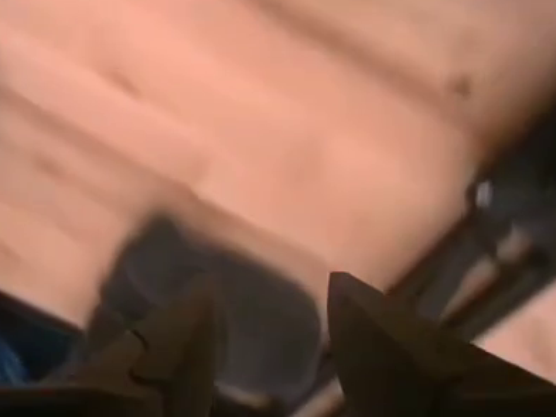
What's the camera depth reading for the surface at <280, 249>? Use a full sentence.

From the viewpoint of this photo, the surface at <280, 249> is 13.8 inches away.

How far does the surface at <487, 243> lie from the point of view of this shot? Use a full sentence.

The z-distance from the camera to the surface at <487, 243> is 12.3 inches.

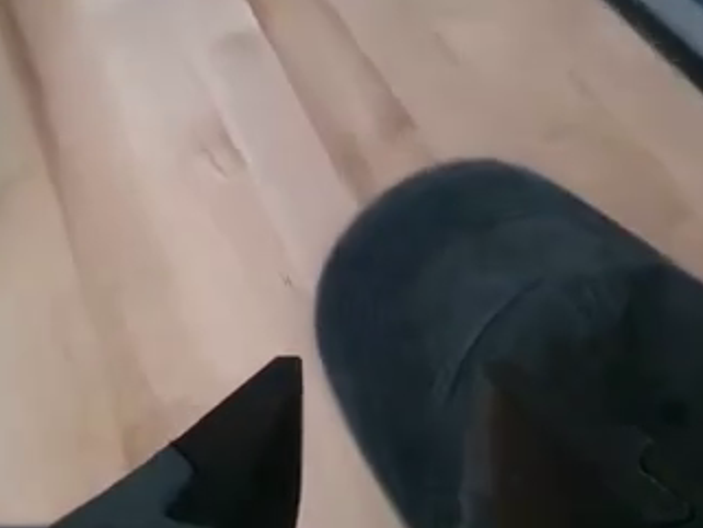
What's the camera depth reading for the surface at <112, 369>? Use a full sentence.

From the viewpoint of this photo, the surface at <112, 369> is 11.7 inches away.

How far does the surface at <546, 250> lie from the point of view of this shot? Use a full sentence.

The z-distance from the camera to the surface at <546, 250> is 11.3 inches.

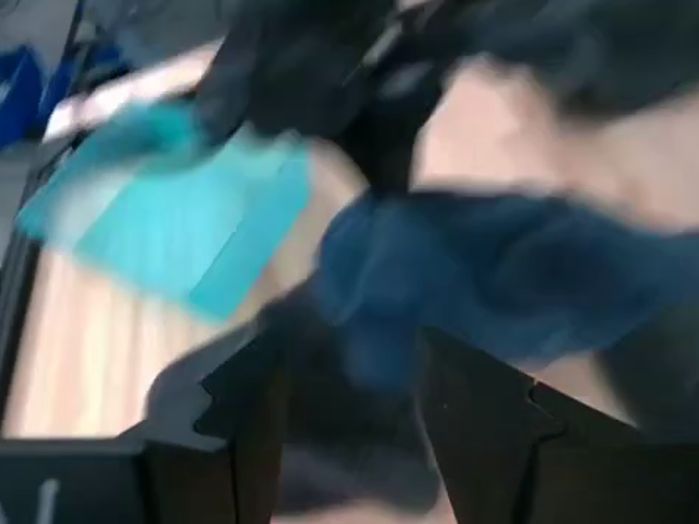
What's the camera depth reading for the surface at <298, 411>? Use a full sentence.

From the viewpoint of this photo, the surface at <298, 411> is 12.4 inches away.

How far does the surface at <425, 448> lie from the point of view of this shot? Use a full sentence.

The z-distance from the camera to the surface at <425, 448> is 12.1 inches.

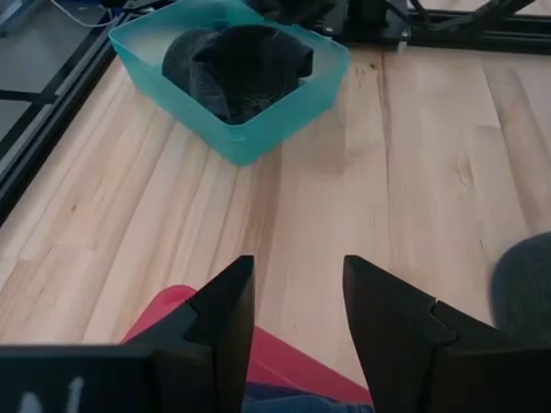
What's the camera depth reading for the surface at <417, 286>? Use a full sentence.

From the viewpoint of this photo, the surface at <417, 286> is 13.1 inches away.

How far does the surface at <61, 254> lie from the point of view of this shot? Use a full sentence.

The z-distance from the camera to the surface at <61, 254> is 13.8 inches.

